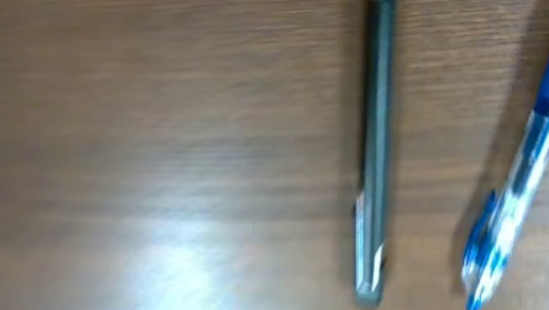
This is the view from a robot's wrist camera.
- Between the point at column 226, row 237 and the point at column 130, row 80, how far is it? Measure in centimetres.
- 7.0 centimetres.
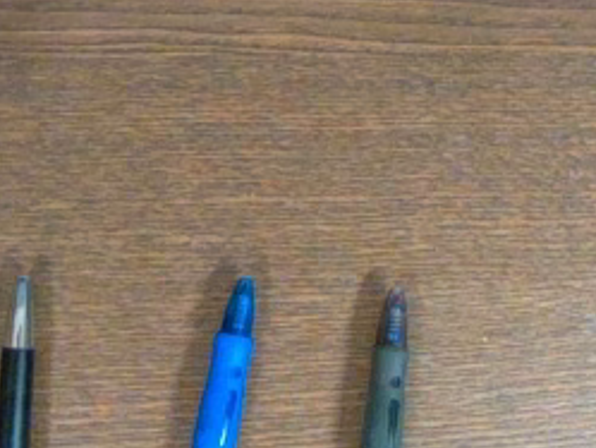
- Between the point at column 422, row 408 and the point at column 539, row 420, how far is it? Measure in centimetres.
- 3.6 centimetres.
